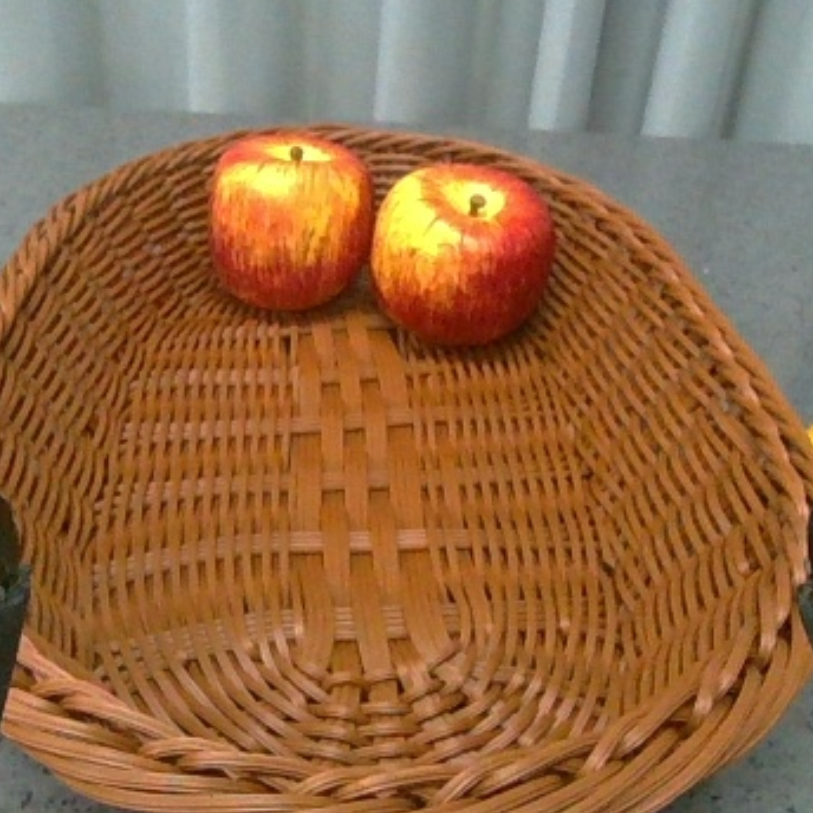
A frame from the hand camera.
lateral delta fingertips to the apple basket located at <738, 433>
Answer:
From here, 110 mm to the right.
How far ahead of the fingertips, in the direction they point, is the apple basket located at <738, 433>?
Answer:
The apple basket located at <738, 433> is 130 mm ahead.
